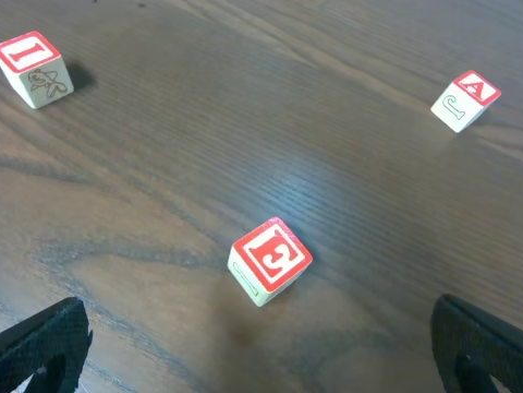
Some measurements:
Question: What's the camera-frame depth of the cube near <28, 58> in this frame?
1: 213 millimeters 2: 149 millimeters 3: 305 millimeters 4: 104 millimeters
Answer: 1

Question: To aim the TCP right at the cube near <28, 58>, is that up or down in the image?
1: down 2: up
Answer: 2

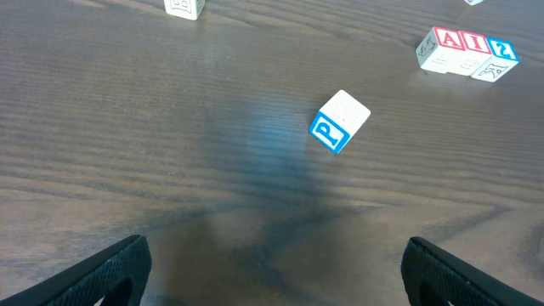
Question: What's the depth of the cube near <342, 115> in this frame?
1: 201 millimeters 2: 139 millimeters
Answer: 1

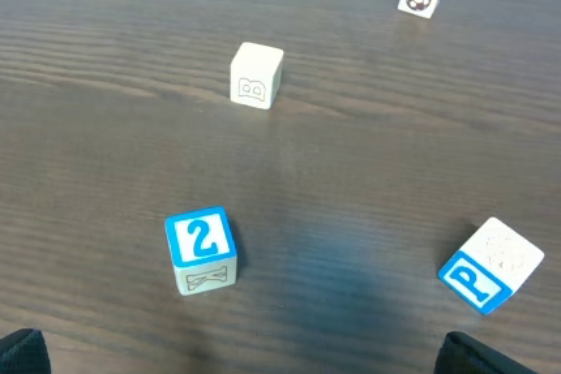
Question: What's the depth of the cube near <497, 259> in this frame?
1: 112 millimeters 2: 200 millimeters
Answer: 2

